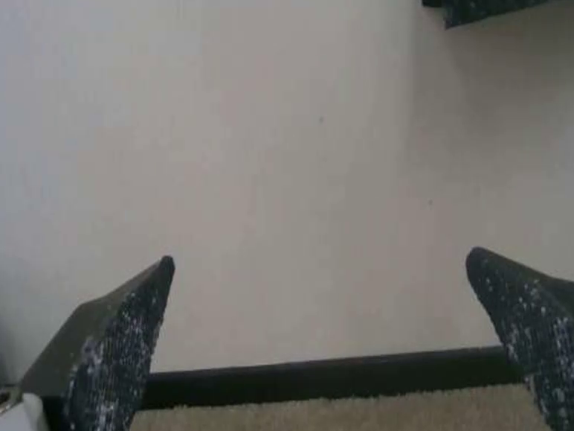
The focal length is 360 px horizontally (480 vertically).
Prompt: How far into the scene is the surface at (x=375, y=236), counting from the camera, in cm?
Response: That's 48.5cm.

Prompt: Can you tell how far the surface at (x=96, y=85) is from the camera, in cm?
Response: Close to 42.6cm.

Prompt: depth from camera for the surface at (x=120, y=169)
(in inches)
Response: I'd say 18.2in.

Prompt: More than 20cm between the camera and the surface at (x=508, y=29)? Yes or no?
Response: yes

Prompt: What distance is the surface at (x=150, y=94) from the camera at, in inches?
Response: About 16.9in.

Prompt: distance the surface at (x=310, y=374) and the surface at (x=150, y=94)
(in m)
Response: I'd say 0.377m.

